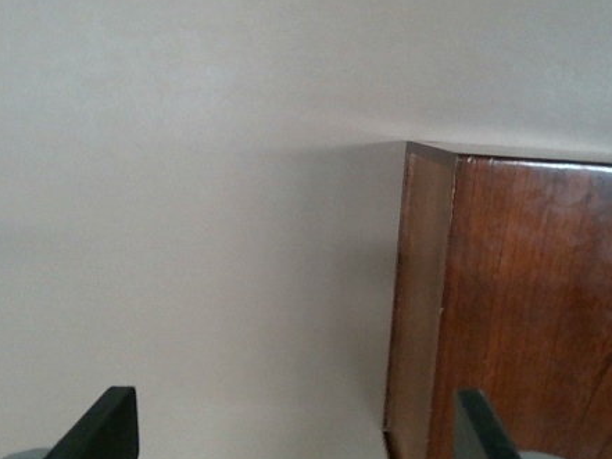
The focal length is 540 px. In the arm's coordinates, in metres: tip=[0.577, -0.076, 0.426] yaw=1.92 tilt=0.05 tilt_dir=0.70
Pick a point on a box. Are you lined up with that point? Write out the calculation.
Box: pixel (587, 334)
Spot straight below the gripper: (312, 216)
Error right in the picture ≈ 0.206 m
Error up in the picture ≈ -0.063 m
Picture right, in the arm's axes = (cos(yaw), sin(yaw)) = (cos(1.92), sin(1.92)) = (-0.342, 0.940)
Picture up, in the arm's axes = (-sin(yaw), cos(yaw)) = (-0.940, -0.342)
Move = error right × picture right + error up × picture up = 0.206 × (-0.342, 0.940) + (-0.063) × (-0.940, -0.342) = (-0.011, 0.215) m
Target = tip + move = (0.577, -0.076) + (-0.011, 0.215) = (0.566, 0.139) m
Distance to move = √((-0.011)² + 0.215²) = 0.215 m
Lined up (within 0.02 m)? 0.215 ≥ 0.02, so no
